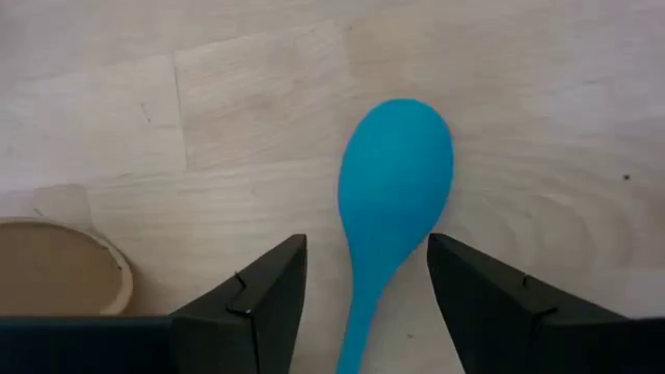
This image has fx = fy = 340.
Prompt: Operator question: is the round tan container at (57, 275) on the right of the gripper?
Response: No.

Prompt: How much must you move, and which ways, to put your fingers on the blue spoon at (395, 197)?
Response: Right by 0.9 cm, then up by 1.6 cm, then forward by 0.2 cm.

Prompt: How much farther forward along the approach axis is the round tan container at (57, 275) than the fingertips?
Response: About 0.5 cm.

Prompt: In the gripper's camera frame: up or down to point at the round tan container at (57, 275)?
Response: Down.

